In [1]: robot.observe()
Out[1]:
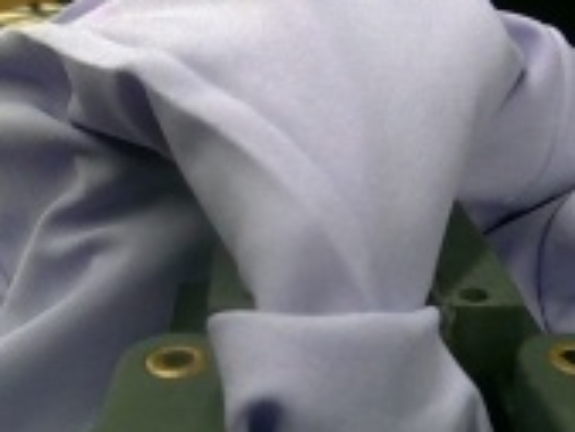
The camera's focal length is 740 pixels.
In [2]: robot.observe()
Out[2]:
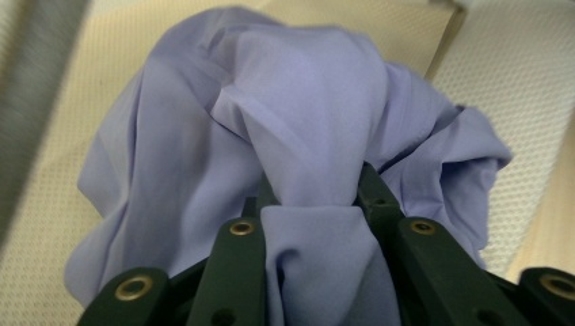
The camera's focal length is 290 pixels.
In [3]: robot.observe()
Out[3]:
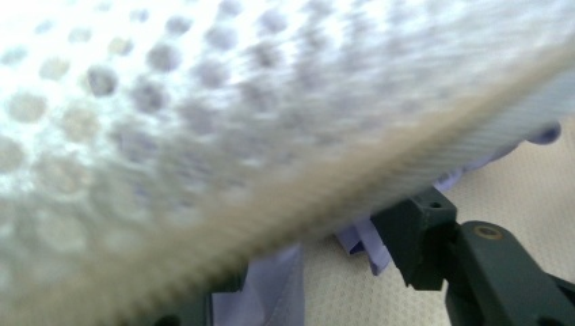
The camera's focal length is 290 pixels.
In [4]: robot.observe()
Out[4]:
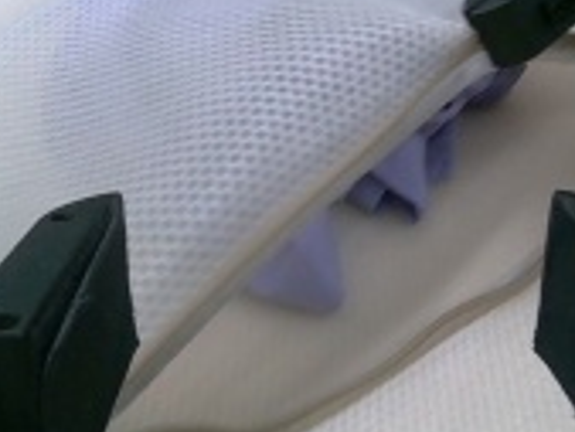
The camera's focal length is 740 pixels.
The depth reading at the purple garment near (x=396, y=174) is 271 mm.
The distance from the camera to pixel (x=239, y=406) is 214 mm.
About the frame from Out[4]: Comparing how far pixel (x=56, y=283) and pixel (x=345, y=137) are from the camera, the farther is pixel (x=345, y=137).
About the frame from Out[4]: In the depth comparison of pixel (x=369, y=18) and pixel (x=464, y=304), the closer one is pixel (x=369, y=18).
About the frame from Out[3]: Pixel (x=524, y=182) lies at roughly 163 mm from the camera.
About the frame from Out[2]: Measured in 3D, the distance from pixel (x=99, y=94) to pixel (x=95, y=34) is 60 mm.
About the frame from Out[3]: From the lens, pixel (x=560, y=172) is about 170 mm away.
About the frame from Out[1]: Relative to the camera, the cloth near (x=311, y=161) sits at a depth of 87 mm.
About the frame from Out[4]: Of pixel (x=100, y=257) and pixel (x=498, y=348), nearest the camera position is pixel (x=100, y=257).
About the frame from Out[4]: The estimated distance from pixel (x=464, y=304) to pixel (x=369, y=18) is 102 mm.
